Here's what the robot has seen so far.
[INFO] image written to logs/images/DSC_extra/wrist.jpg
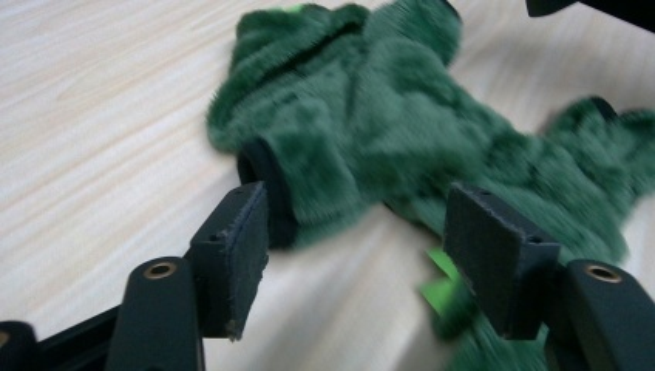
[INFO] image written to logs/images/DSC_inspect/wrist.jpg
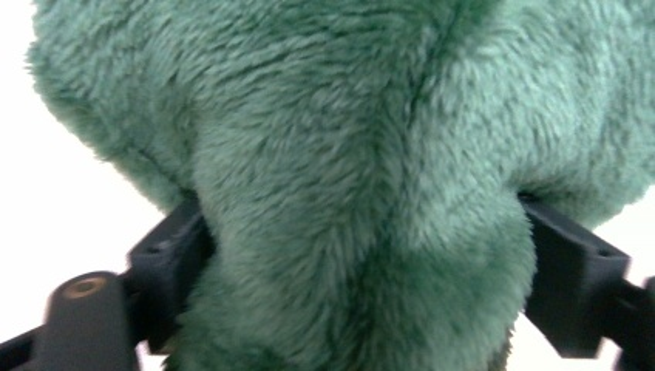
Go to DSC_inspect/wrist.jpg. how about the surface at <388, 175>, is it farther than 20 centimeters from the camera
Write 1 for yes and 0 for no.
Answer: 0
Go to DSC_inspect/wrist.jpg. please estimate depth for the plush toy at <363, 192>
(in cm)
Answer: 7.3
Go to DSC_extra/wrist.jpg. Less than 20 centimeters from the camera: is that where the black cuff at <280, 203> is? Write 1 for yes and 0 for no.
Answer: 1
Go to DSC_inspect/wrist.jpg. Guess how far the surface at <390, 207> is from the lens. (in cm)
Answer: 7.4
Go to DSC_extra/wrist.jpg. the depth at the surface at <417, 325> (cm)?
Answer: 14.9
